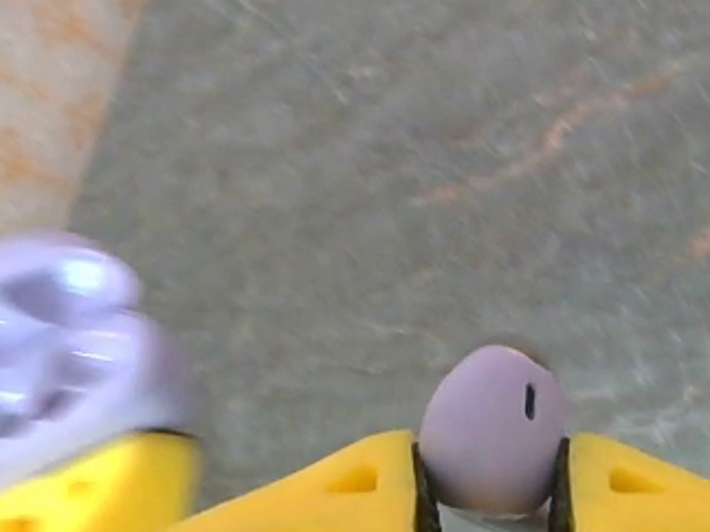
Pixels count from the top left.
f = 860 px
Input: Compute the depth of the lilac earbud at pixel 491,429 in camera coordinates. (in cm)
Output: 8.7 cm
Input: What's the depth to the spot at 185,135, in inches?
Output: 27.5 in
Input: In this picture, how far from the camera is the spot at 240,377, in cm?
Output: 57.2 cm
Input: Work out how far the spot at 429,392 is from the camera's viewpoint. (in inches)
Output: 18.8 in
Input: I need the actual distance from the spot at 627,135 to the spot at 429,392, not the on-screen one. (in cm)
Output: 17.7 cm
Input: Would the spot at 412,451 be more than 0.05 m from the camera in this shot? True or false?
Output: true
